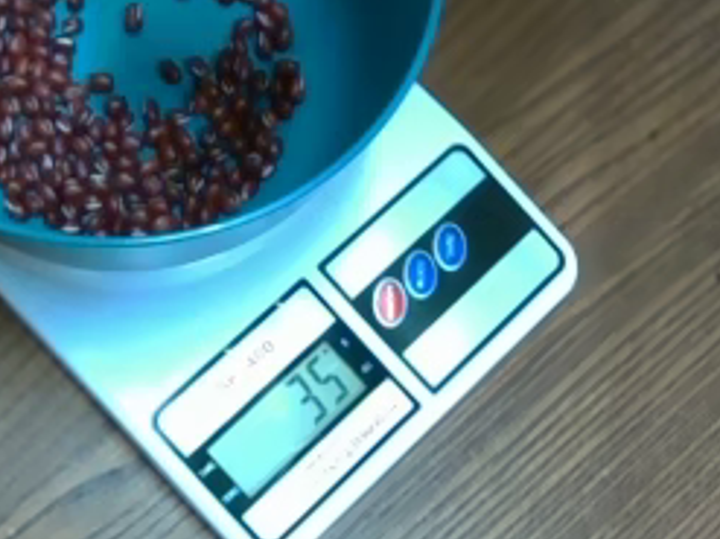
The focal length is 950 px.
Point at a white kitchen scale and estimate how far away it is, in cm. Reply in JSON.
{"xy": [278, 359], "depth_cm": 29.7}
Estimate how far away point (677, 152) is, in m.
0.348
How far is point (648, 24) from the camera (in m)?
0.360
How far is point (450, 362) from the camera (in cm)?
30.6
